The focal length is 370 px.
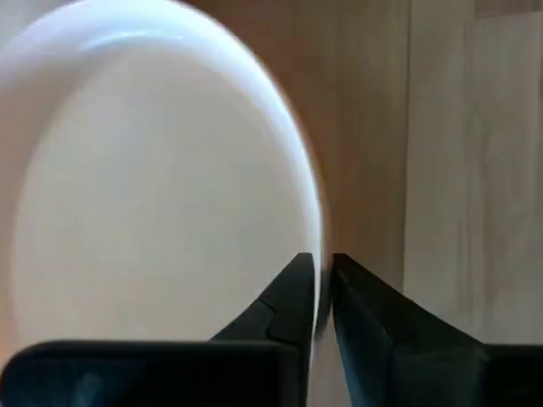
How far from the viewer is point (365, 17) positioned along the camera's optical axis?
258 mm

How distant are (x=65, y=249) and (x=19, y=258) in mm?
26

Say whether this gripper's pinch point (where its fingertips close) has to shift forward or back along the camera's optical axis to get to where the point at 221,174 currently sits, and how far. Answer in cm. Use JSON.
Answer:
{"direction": "forward", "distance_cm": 3.2}

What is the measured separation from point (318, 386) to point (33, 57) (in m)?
0.28

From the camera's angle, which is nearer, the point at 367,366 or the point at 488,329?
the point at 367,366

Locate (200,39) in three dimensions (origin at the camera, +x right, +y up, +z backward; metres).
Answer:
(-0.025, 0.058, -0.131)

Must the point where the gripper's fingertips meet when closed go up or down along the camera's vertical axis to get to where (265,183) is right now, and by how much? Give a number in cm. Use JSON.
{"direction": "up", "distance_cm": 2.7}

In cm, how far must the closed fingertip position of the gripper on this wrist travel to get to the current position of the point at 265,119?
5.6

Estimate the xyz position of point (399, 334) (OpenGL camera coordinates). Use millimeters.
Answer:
(22, -22, -60)

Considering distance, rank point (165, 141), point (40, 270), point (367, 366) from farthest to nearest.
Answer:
point (40, 270) → point (165, 141) → point (367, 366)

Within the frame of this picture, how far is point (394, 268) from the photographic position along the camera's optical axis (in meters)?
0.26

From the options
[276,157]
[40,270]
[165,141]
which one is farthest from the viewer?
[40,270]

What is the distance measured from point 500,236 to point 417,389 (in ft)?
0.73

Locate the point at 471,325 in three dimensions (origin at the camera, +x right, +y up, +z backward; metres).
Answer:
(0.136, -0.083, -0.240)

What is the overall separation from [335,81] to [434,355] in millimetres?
249

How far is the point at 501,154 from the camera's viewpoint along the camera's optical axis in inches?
8.98

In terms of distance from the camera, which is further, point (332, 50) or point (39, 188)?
point (332, 50)

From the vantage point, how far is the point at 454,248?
0.24 m

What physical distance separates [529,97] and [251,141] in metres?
0.20

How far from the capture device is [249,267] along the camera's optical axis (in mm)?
136

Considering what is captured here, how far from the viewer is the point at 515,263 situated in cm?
22.8

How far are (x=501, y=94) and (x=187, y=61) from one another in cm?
20.1

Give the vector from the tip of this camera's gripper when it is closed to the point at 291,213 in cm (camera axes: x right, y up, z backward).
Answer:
(-1.0, 1.7, -1.8)

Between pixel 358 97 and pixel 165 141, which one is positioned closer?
pixel 165 141

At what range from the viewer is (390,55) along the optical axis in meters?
0.25

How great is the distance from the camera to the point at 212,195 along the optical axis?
0.468ft

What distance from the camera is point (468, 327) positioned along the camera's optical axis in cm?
24.0
